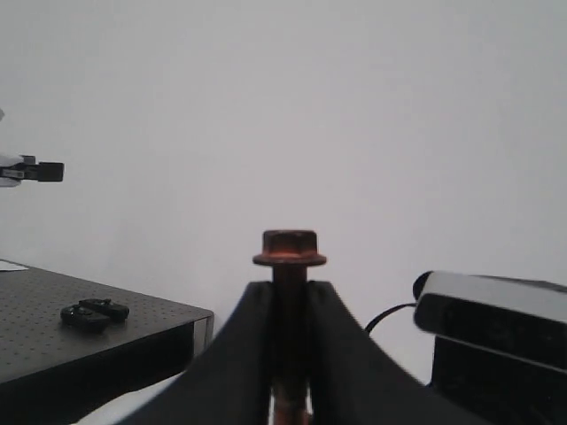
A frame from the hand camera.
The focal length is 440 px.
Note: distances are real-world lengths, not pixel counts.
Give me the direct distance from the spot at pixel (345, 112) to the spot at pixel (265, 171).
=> 0.185 metres
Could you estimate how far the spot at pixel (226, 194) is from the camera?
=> 0.856 metres
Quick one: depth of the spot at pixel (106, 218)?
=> 0.979 metres
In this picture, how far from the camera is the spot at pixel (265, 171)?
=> 0.823 metres
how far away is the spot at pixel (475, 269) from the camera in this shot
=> 0.670 metres
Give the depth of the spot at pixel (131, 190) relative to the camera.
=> 0.951 metres
